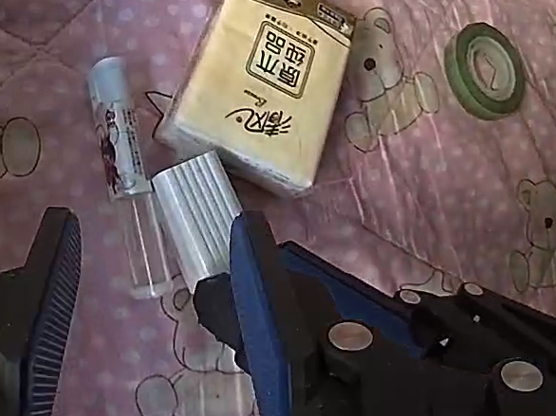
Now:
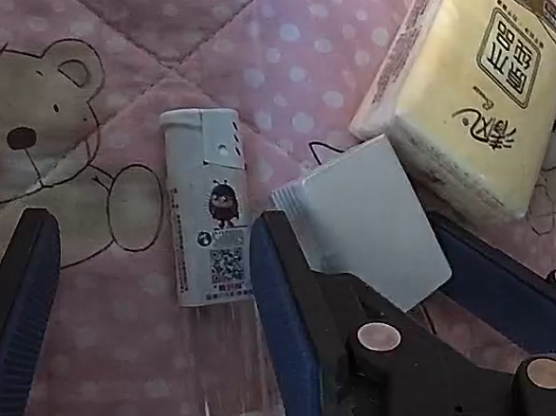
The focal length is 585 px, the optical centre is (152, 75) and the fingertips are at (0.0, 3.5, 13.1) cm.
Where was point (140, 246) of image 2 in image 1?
[25, 172]
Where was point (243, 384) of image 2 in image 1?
[116, 269]
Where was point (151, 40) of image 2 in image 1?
[23, 31]
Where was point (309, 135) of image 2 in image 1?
[143, 87]
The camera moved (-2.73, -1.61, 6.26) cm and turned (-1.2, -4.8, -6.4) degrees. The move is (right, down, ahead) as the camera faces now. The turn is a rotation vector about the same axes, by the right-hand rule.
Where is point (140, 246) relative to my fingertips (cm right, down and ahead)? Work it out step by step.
Same point in image 1: (25, 172)
Lens distortion: small
Corrected for the turn = (25, 172) rotated by (1.2, 4.8, 6.4) degrees = (67, 146)
Shift in y = 146 − 246 = -100 px
Pixels from centre = 146 − 75 = 71 px
Depth = (focal length × move down − pixels from centre × move ahead) / shift = (585 × (-1.61) − 71 × 6.26) / (-100) = (-941.85 − 444.46) / (-100) = -1386.31 / (-100) = 13.9 cm
Right of the camera = (x − centre x) × depth / focal length = (140 − 152) × 13.9 / 585 = -0.3 cm
Down from the camera = (y − centre y) × depth / focal length = (246 − 75) × 13.9 / 585 = 4.1 cm
From the fingertips = (right, down, depth) − fingertips = (-0.3, 4.1, 13.9) − (0.0, 3.5, 13.1) = (-0.3, 0.6, 0.8) cm
Would closing now pinch that exact spot? maybe
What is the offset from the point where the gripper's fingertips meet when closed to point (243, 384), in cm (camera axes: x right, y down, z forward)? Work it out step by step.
Same point in image 1: (116, 269)
Lens distortion: too large to triangulate
Depth ≈ 12.9 cm
Right of the camera ≈ 2.2 cm
Down from the camera ≈ 7.7 cm
From the fingertips = (right, down, depth) − fingertips = (2.2, 7.7, 12.9) − (0.0, 3.5, 13.1) = (2.2, 4.2, -0.2) cm
Would closing now pinch that exact spot? no
